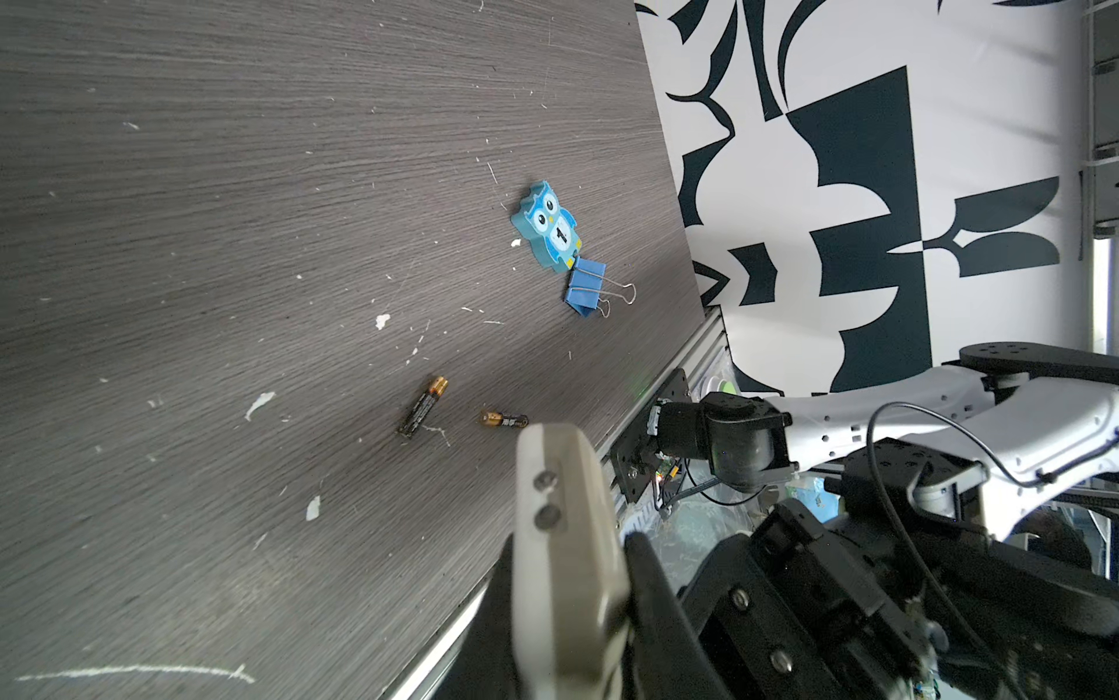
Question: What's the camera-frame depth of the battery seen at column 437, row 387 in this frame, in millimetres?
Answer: approximately 267 millimetres

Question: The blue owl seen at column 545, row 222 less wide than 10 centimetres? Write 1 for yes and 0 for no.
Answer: 1

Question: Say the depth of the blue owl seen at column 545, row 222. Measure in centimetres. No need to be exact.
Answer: approximately 35 centimetres

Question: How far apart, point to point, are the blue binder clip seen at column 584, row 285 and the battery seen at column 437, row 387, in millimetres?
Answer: approximately 182 millimetres

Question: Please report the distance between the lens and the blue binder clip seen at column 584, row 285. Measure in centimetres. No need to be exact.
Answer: approximately 39 centimetres

